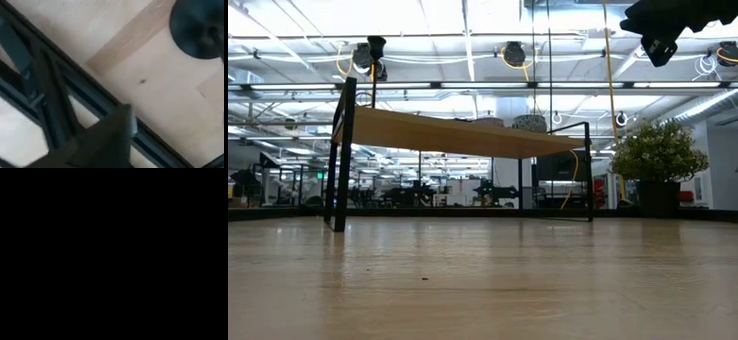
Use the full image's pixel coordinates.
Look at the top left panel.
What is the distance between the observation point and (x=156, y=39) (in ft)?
0.777

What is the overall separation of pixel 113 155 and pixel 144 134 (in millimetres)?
204

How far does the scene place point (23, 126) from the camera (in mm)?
320

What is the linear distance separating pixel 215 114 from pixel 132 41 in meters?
0.119

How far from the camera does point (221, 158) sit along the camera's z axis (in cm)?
29.0

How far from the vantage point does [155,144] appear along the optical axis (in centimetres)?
28.2

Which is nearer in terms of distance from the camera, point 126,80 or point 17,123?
point 126,80

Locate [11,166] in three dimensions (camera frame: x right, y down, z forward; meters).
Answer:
(-0.124, 0.104, 0.359)

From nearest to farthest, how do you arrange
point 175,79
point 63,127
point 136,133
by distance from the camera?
point 63,127 → point 175,79 → point 136,133

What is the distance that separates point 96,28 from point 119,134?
17.3cm

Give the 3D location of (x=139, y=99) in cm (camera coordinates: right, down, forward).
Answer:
(2.9, 1.6, 27.3)

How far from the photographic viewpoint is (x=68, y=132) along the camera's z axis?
20.3cm

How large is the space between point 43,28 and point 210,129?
202mm

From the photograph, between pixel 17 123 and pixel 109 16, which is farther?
pixel 17 123

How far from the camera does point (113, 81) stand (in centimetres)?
26.9

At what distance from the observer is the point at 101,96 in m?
0.264

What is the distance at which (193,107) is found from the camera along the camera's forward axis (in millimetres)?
265

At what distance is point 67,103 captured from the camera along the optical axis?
218 mm

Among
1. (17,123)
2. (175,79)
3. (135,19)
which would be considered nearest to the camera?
(135,19)

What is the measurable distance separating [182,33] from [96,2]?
0.082m

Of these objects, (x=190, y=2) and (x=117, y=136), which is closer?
(x=117, y=136)

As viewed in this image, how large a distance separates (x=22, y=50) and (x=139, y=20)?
102 millimetres

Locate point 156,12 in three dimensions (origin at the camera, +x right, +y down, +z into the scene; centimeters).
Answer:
(4.0, -6.4, 22.4)
